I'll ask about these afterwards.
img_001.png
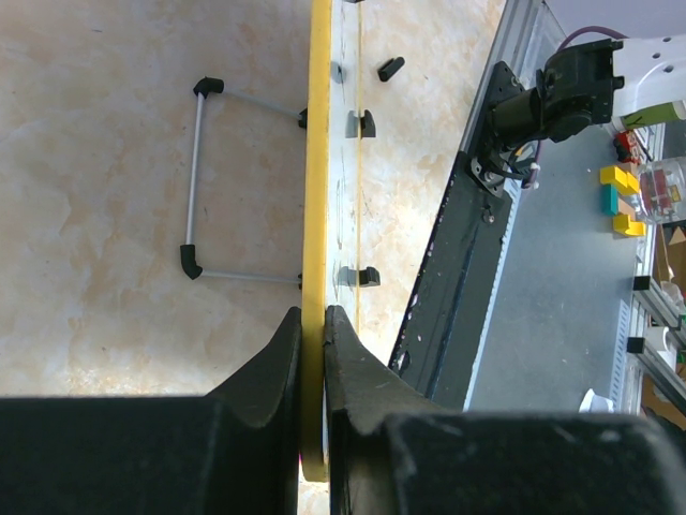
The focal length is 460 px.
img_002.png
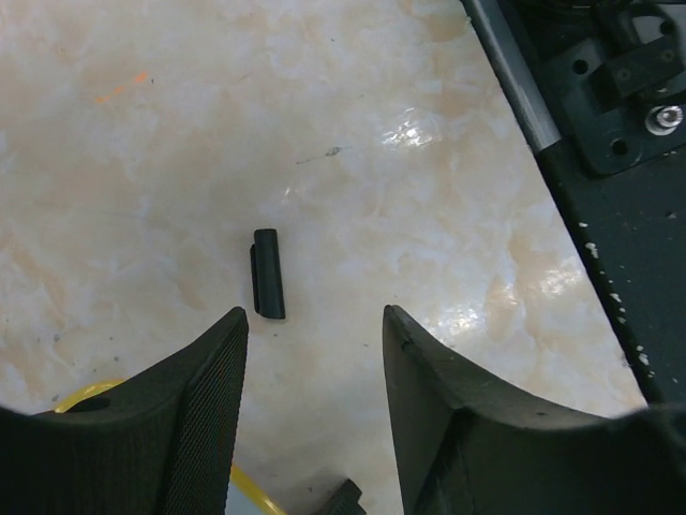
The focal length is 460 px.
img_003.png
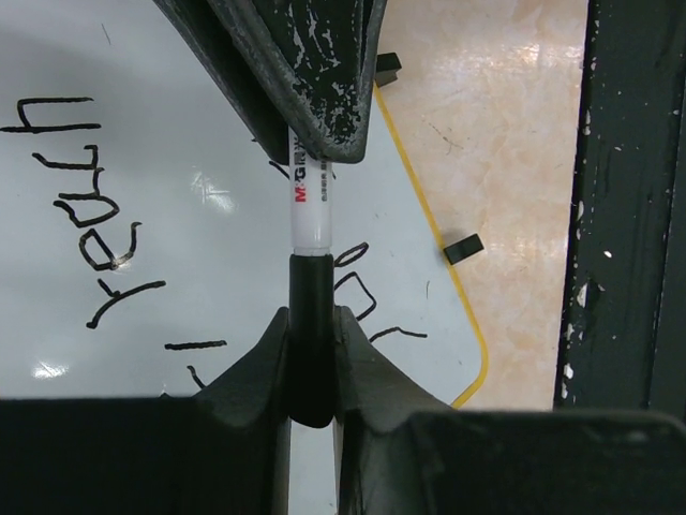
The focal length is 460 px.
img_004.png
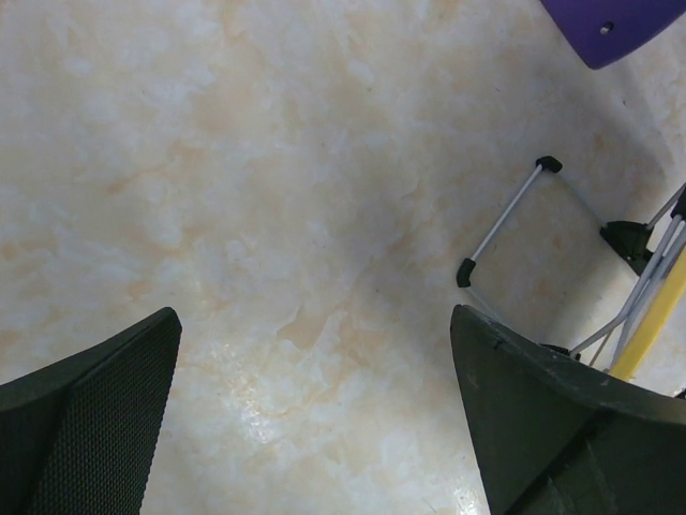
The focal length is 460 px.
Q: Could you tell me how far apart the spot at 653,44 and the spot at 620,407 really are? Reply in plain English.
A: Estimated: 57.2 centimetres.
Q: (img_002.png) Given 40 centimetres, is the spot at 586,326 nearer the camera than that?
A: Yes.
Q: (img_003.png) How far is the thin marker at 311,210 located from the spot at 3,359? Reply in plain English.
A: Roughly 14.9 centimetres in a straight line.
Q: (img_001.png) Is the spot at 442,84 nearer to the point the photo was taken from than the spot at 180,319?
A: No.
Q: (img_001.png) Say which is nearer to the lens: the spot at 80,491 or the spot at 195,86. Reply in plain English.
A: Going with the spot at 80,491.
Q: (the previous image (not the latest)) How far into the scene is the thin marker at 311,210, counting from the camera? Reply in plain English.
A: It's about 10.7 centimetres away.
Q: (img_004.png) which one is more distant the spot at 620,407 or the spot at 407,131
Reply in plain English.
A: The spot at 407,131 is the more distant one.
